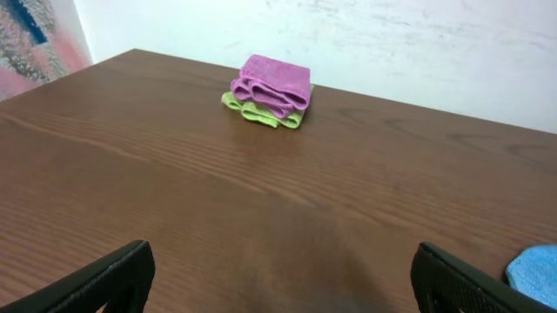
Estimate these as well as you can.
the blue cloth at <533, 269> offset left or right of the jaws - right by 0.26 m
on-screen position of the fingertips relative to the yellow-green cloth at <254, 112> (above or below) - below
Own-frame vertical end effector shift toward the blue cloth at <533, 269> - down
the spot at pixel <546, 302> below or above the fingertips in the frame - below
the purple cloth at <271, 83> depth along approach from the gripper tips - 0.36 m
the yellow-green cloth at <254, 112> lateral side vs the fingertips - left
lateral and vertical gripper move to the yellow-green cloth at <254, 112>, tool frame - left by 0.04 m, down by 0.06 m
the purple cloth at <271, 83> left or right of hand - left
